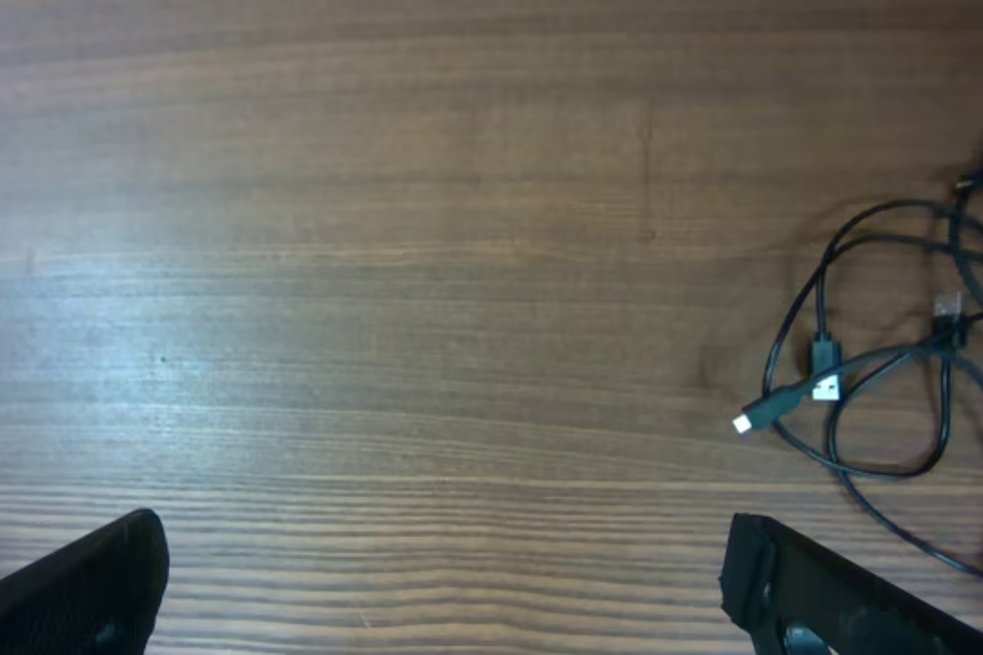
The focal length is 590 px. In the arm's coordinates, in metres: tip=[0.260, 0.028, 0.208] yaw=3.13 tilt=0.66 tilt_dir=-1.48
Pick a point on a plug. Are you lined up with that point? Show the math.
Plug: at (827, 348)
Spot straight below the gripper: (486, 486)
Gap right in the image ≈ 0.175 m
Gap up in the image ≈ 0.071 m
Image right, in the arm's axes = (cos(yaw), sin(yaw)) = (cos(3.13), sin(3.13)) = (-1.000, 0.012)
Image up, in the arm's axes = (-sin(yaw), cos(yaw)) = (-0.012, -1.000)
Move = gap right × image right + gap up × image up = 0.175 × (-1.000, 0.012) + 0.071 × (-0.012, -1.000) = (-0.176, -0.069) m
Target = tip + move = (0.260, 0.028) + (-0.176, -0.069) = (0.084, -0.041) m
Length of the move = √((-0.176)² + (-0.069)²) = 0.189 m
Lined up (within 0.02 m)? 0.189 ≥ 0.02, so no
